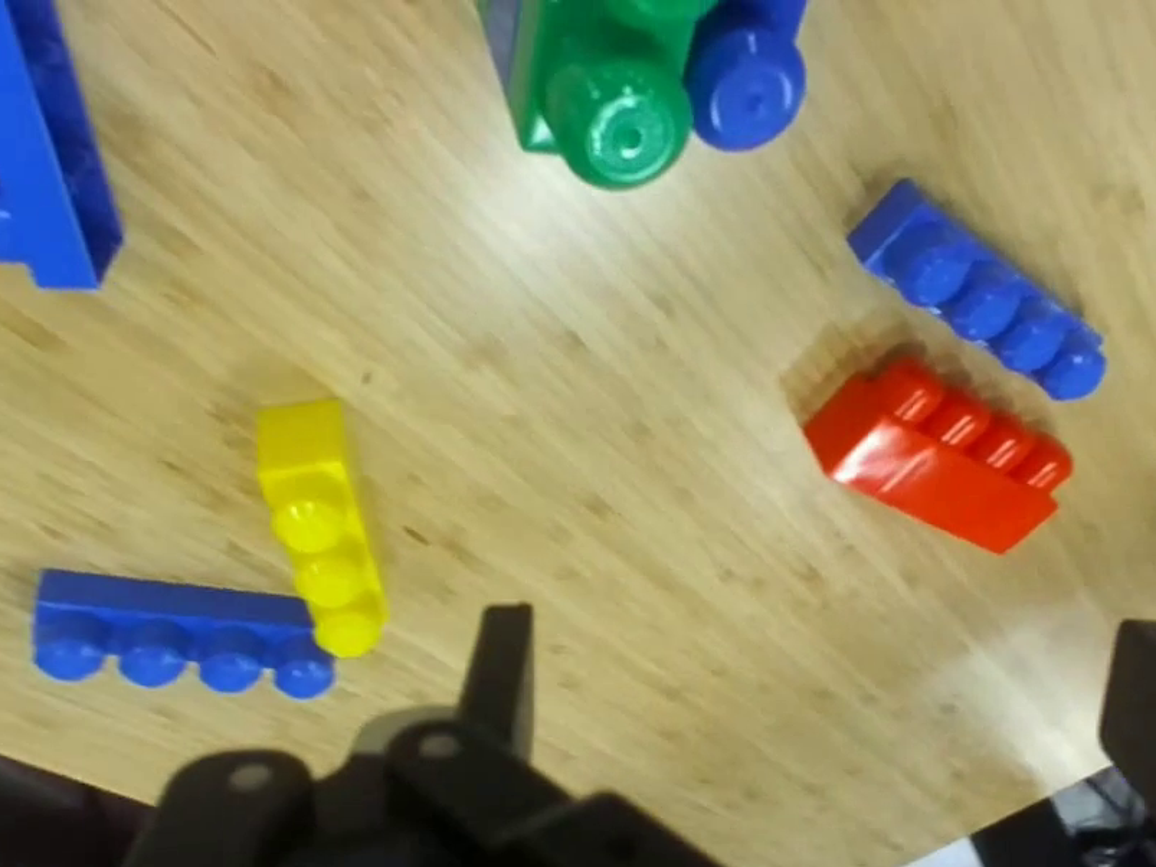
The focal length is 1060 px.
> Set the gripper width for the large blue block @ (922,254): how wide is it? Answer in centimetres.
3.2 cm
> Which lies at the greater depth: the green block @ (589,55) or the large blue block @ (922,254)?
the large blue block
